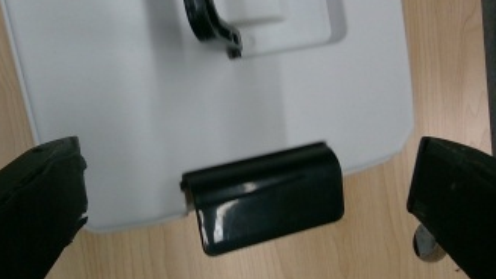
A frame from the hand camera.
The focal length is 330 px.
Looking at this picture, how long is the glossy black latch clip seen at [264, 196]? Looks like 6.6 centimeters.
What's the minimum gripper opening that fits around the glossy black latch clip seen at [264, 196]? Roughly 3.6 centimeters.
